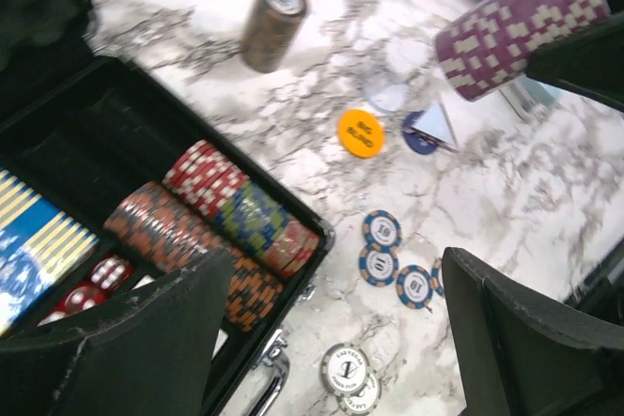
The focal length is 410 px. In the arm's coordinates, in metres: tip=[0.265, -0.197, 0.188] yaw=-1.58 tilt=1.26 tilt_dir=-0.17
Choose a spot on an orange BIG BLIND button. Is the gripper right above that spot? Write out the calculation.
Orange BIG BLIND button: pixel (361, 134)
Spot straight below the gripper: (250, 297)
Error right in the picture ≈ 0.100 m
Error up in the picture ≈ 0.161 m
Picture right, in the arm's axes = (cos(yaw), sin(yaw)) = (cos(-1.58), sin(-1.58)) = (-0.009, -1.000)
Picture up, in the arm's axes = (-sin(yaw), cos(yaw)) = (1.000, -0.009)
Move = error right · picture right + error up · picture up = 0.100 · (-0.009, -1.000) + 0.161 · (1.000, -0.009) = (0.160, -0.101) m
Target = tip + move = (0.265, -0.197) + (0.160, -0.101) = (0.425, -0.298) m
Distance to move = √(0.160² + (-0.101)²) = 0.189 m
Lined up (within 0.02 m)? 0.189 ≥ 0.02, so no
